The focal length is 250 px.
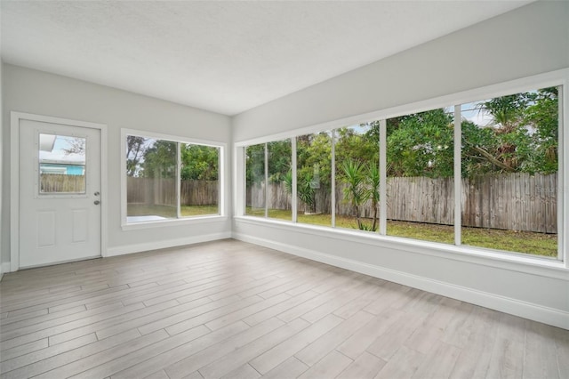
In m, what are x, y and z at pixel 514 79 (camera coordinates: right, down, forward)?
(2.23, -1.06, 2.45)

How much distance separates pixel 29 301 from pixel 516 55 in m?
5.55

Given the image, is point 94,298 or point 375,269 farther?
point 375,269

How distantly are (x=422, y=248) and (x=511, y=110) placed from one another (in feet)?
5.62

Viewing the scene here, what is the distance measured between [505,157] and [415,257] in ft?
4.72

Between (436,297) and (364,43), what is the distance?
9.98 ft

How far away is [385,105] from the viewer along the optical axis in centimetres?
338

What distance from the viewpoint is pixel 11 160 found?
3.53 metres

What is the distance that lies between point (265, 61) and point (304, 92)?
114 cm

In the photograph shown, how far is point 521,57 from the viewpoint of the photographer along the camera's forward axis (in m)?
2.42

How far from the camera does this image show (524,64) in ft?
7.90

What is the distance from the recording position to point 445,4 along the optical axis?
239cm

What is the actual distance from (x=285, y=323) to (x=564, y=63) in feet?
11.1

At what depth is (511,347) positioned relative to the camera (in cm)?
193

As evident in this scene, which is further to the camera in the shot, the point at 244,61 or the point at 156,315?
the point at 244,61

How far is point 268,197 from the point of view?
5422 millimetres

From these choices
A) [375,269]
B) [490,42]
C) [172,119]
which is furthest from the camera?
[172,119]

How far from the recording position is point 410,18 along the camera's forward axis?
258cm

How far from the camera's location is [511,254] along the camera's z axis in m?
2.56

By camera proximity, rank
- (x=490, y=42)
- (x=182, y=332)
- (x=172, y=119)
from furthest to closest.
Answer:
(x=172, y=119)
(x=490, y=42)
(x=182, y=332)

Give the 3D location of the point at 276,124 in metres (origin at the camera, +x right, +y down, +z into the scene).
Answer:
(-0.17, -1.28, 4.96)

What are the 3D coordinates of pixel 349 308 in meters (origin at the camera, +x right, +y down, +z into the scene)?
(0.66, 1.20, 2.54)

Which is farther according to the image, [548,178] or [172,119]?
[172,119]
